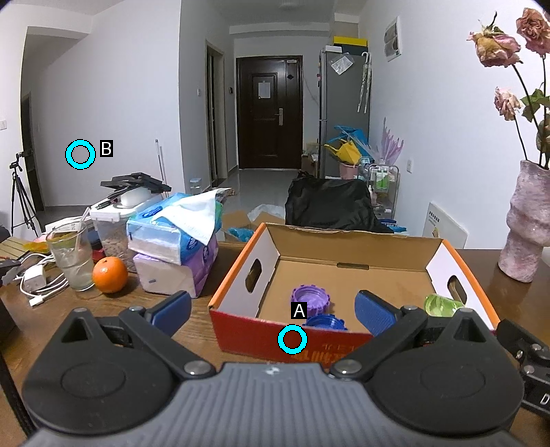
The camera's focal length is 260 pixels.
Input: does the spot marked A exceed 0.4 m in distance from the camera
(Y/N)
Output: N.
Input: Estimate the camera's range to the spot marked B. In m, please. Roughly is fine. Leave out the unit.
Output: 2.49
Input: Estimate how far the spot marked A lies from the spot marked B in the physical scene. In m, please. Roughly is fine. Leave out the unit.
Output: 3.52
